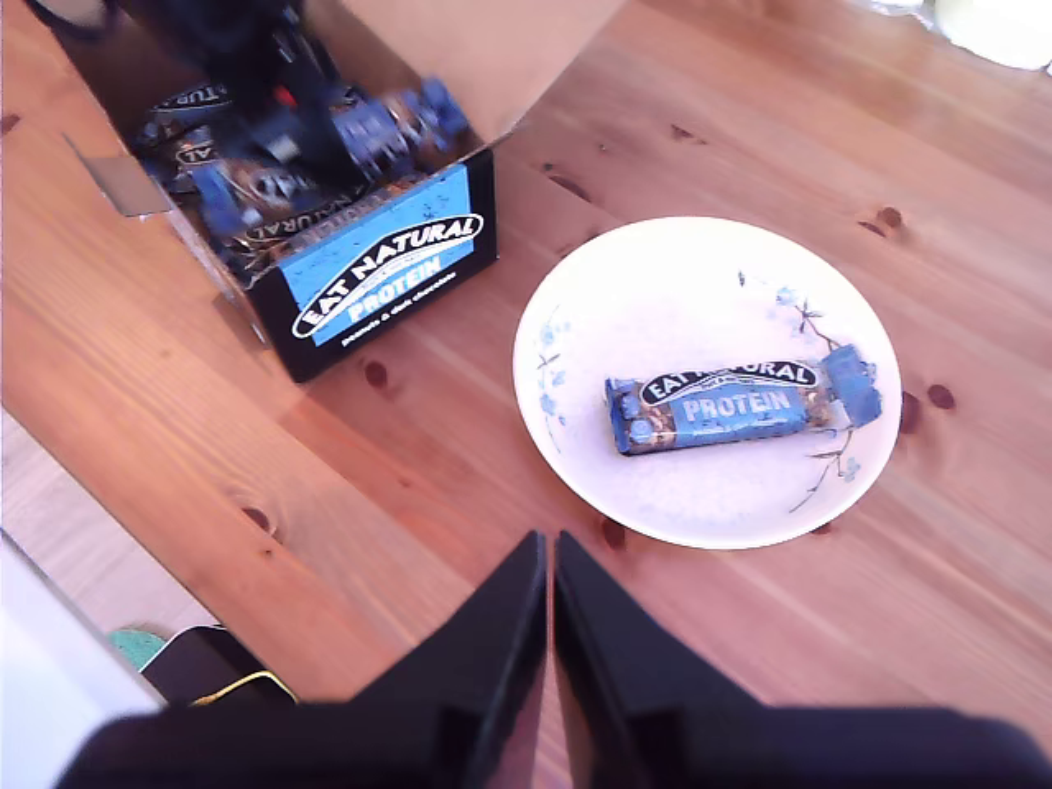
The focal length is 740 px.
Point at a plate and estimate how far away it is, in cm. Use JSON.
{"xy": [669, 295], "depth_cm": 43.2}
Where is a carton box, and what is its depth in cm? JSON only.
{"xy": [331, 296], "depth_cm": 36.8}
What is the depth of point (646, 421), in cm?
37.1
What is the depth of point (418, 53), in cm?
40.7
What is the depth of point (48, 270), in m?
0.448
